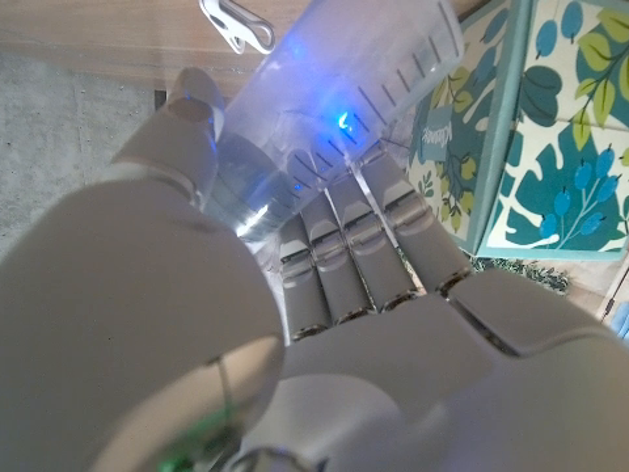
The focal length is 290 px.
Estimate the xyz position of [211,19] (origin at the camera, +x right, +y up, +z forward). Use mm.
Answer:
(-72, 144, 225)

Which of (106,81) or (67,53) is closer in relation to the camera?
(67,53)

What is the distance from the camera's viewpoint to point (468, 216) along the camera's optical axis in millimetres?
161

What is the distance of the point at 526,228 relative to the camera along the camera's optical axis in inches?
6.07

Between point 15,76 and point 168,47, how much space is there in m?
0.47

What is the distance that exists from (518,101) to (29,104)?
86.5 cm

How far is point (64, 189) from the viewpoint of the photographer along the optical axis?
29.19 inches

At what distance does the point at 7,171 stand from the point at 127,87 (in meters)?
0.31

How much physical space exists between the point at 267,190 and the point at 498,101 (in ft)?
0.41

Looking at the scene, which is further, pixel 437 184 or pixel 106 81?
pixel 106 81

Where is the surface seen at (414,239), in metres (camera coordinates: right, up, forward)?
(0.034, -0.001, 0.095)

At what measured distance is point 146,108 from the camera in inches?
34.17

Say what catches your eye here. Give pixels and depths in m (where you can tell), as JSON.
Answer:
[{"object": "syringe", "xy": [342, 92]}, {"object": "white clothespin", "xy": [231, 20], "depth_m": 0.225}, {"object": "tissue box", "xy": [565, 131], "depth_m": 0.141}]

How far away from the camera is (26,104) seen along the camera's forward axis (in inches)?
26.00

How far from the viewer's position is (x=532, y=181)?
14.7cm

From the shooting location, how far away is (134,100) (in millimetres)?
835

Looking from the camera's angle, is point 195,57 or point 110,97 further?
point 110,97

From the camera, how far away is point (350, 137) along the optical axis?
10.8cm
